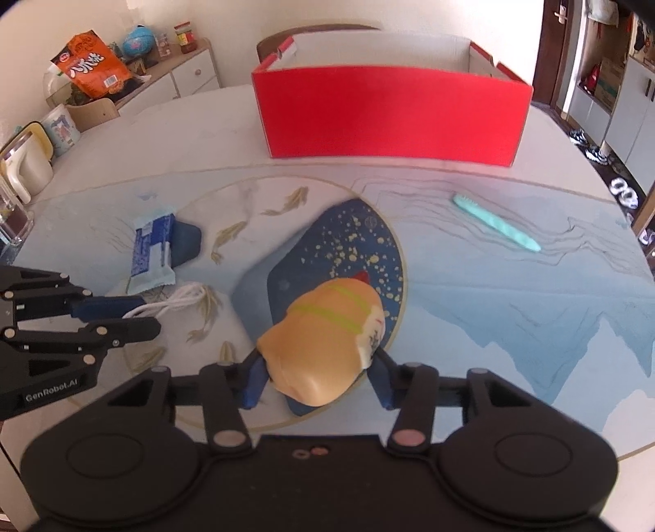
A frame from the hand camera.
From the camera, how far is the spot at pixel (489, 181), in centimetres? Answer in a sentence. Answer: In this image, the depth of the spot at pixel (489, 181) is roughly 27.6 centimetres.
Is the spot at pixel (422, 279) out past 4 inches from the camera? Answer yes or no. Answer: Yes.
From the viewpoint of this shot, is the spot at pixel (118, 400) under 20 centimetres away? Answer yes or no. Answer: Yes.
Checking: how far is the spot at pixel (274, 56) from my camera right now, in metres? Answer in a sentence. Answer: Along the camera's viewing axis, the spot at pixel (274, 56) is 0.285 metres out.
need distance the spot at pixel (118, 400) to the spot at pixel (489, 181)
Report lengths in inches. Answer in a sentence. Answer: The vector from the spot at pixel (118, 400) to the spot at pixel (489, 181) has a length of 13.6 inches.
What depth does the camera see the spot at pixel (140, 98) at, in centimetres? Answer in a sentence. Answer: The range from the camera to the spot at pixel (140, 98) is 65.3 centimetres.
